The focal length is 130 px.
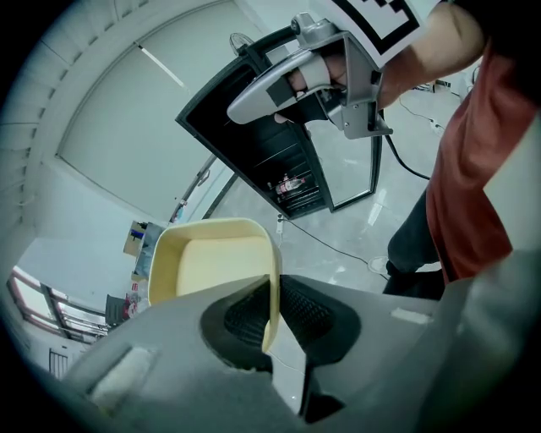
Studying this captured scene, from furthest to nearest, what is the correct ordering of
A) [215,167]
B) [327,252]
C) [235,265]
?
[215,167] > [327,252] > [235,265]

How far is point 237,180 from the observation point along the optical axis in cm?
196.6

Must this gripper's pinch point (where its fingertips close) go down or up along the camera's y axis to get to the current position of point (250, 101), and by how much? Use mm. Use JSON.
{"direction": "up", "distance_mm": 170}

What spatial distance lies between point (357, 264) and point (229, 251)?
888 mm

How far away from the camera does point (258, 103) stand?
0.107m

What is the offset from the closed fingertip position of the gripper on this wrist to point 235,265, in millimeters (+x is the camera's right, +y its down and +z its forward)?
(-51, 8, 32)

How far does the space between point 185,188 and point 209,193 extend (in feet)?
1.233

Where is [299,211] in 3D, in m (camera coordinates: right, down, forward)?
(0.233, -0.025, 1.060)

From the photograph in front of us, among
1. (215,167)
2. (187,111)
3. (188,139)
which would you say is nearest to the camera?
(187,111)

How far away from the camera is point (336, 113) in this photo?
108 millimetres

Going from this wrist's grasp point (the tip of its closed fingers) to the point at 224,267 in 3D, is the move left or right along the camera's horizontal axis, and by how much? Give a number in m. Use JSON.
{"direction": "left", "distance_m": 0.066}

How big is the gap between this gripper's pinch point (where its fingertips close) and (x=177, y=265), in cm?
15.5

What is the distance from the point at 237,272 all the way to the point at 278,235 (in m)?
1.016

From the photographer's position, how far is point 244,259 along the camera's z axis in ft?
0.465

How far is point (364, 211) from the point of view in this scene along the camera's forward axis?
2.712 ft

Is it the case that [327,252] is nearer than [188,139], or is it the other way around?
[327,252]

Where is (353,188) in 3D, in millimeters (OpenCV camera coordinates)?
(578, -183, 806)

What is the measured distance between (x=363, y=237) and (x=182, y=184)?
2.242 metres

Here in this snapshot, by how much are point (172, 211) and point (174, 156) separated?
2.710 feet

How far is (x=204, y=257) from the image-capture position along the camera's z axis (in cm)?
15.1

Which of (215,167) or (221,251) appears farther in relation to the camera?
(215,167)

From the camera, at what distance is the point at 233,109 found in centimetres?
11.5

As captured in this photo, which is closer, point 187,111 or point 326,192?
point 187,111

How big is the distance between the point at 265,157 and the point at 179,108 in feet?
5.573

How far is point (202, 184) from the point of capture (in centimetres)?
182.5

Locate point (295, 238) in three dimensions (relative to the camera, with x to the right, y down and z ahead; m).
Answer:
(0.196, 0.209, 1.046)

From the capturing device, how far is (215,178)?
1828 mm
